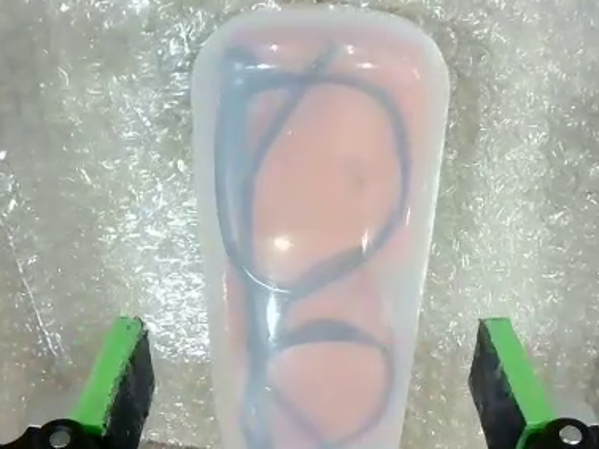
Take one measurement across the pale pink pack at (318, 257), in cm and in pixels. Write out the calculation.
Physical size ≈ 7.2 cm
Edge pixels: (204, 257), (428, 257)
Size in the image = 428 - 204 = 224 px
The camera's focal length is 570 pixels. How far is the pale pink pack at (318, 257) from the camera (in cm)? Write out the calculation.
Distance from the camera = focal length × physical size / size in the image = 570 × 7.2 / 224 = 18.3 cm
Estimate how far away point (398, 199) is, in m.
0.169
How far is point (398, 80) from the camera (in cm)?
15.4
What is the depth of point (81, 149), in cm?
17.6
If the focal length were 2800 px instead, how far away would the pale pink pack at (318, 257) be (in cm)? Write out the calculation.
Distance from the camera = focal length × physical size / size in the image = 2800 × 7.2 / 224 = 90.0 cm
